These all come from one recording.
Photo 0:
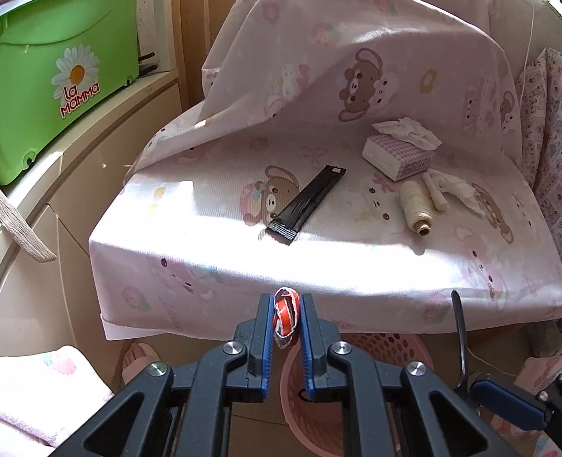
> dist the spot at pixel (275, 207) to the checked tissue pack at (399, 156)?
approx. 13.4 centimetres
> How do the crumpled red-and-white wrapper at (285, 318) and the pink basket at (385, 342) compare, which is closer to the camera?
the crumpled red-and-white wrapper
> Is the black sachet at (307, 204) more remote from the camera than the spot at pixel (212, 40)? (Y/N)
N
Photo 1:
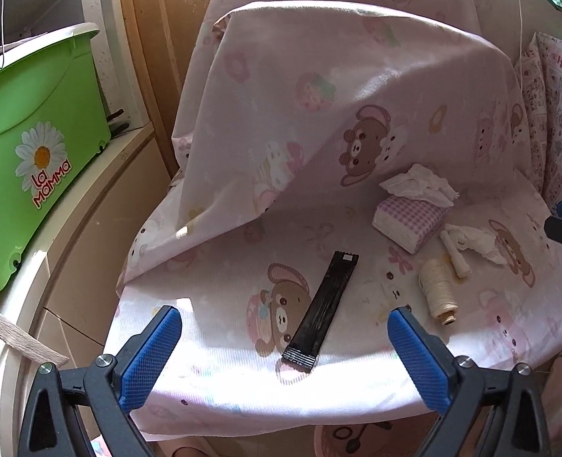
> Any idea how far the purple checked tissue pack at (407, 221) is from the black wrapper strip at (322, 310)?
approx. 10.5 centimetres
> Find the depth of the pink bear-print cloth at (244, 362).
approx. 15.1 centimetres
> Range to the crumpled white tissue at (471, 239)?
approx. 18.6 centimetres
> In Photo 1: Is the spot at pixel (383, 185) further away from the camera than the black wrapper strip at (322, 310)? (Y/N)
Y
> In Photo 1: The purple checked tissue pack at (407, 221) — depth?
approx. 19.2 centimetres
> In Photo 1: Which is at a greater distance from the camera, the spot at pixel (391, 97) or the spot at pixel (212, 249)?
the spot at pixel (212, 249)
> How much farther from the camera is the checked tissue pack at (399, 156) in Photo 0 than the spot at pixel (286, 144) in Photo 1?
5.8 centimetres
